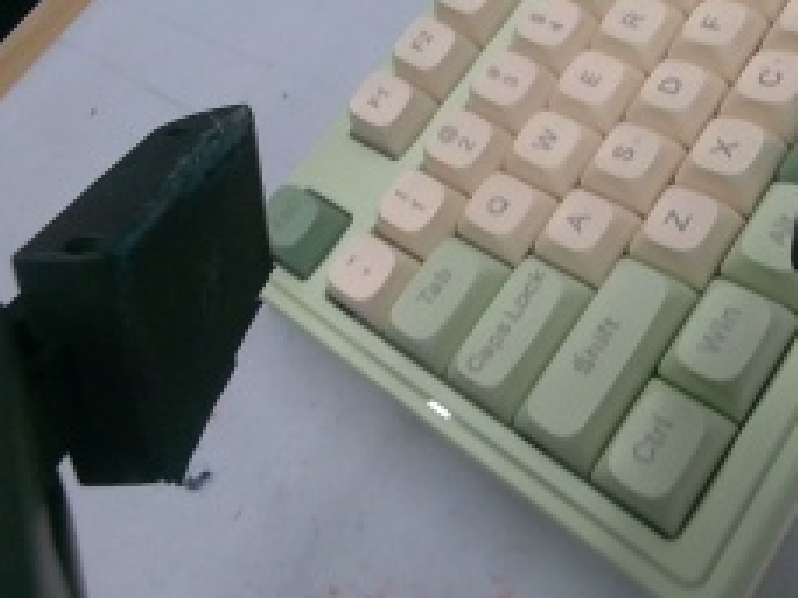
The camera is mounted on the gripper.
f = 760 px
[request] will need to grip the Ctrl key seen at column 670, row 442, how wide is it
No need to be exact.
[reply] roughly 16 mm
